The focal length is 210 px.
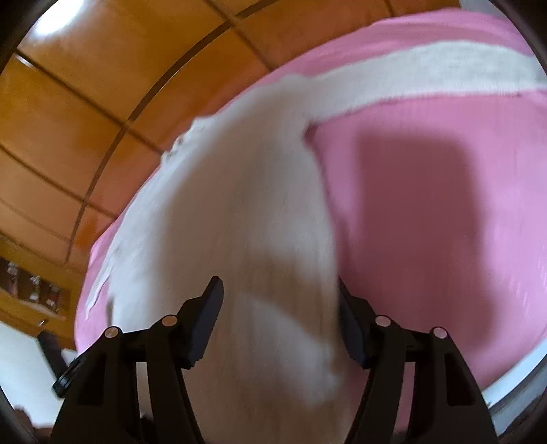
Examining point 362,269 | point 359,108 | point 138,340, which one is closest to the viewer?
point 138,340

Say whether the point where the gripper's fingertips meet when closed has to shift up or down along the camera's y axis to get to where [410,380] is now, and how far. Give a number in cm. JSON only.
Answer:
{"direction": "down", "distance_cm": 4.8}

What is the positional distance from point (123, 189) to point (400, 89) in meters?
0.773

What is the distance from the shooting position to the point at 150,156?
1.734ft

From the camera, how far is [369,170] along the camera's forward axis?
0.443 ft

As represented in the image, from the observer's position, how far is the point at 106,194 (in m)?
0.563

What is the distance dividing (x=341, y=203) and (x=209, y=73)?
48.5 centimetres

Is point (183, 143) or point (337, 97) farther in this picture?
point (183, 143)

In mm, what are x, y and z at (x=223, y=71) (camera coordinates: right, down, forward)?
(-119, -389, 395)

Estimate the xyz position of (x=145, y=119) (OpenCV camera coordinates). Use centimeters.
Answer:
(-33.9, -29.9, 42.8)

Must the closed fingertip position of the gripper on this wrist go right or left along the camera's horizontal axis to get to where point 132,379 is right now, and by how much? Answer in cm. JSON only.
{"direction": "left", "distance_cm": 5.9}

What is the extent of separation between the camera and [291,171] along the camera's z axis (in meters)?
0.174

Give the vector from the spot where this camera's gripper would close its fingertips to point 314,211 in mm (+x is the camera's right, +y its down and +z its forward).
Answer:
(28, -50, 19)

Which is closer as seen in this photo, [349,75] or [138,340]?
[138,340]

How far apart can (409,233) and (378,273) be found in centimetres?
3.1

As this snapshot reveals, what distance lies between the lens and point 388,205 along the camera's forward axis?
120 millimetres

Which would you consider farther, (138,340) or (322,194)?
(322,194)

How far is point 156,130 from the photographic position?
1.547 ft

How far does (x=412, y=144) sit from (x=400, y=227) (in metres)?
0.067

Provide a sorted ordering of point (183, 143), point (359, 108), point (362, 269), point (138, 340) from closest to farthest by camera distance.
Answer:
point (138, 340) < point (362, 269) < point (359, 108) < point (183, 143)

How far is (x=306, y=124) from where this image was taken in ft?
0.622

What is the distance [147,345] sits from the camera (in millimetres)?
64

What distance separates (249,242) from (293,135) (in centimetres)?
11.2

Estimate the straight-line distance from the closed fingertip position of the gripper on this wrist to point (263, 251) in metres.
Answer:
0.037

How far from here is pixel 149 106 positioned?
405 millimetres

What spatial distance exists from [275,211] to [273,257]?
3.8 cm

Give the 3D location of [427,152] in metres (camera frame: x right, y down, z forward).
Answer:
(0.109, -0.055, 0.112)
